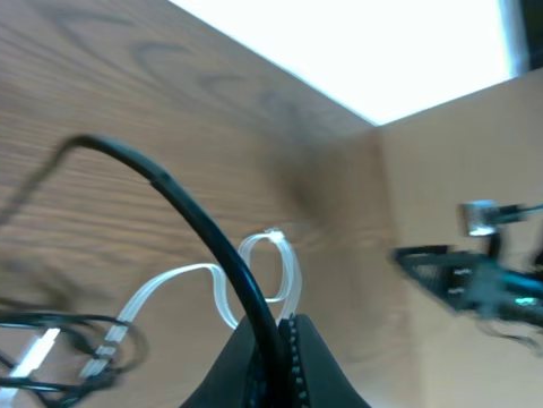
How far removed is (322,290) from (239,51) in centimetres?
43.6

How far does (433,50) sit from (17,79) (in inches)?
27.62

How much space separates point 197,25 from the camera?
1.759 feet

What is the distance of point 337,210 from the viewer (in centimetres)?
77.2

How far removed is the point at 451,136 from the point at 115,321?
0.911 meters

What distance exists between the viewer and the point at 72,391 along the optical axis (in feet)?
1.022

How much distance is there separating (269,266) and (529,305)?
1.074 feet

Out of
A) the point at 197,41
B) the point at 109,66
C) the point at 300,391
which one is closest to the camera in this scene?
the point at 300,391

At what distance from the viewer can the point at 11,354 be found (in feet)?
0.930

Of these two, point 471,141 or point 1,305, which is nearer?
point 1,305

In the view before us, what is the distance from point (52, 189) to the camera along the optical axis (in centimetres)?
33.2

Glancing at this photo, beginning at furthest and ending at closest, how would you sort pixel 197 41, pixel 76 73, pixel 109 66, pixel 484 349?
1. pixel 484 349
2. pixel 197 41
3. pixel 109 66
4. pixel 76 73

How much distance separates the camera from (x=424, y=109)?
1.000m

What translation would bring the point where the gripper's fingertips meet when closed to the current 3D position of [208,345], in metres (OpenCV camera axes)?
(-0.074, 0.133, 0.340)

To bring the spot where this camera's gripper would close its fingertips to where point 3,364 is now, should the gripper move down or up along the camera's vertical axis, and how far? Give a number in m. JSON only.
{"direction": "down", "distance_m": 0.087}

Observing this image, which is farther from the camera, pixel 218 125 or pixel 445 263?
pixel 218 125

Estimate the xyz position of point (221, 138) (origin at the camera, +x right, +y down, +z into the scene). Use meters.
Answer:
(-0.072, -0.093, 0.528)

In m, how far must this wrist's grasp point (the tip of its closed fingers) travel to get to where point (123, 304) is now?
0.312

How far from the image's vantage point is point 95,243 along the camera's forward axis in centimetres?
35.3

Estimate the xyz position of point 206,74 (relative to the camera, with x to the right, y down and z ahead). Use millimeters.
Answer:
(-94, -187, 531)

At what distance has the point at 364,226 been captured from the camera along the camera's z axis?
869 mm

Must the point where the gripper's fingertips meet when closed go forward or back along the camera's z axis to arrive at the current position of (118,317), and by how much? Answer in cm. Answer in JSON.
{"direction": "forward", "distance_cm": 26.0}

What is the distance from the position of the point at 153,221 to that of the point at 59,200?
0.100m

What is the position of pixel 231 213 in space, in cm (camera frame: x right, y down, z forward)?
(-5.5, 1.3, 51.2)

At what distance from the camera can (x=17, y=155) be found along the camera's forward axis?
315mm

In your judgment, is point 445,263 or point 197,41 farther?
point 197,41

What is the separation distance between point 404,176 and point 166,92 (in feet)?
2.484
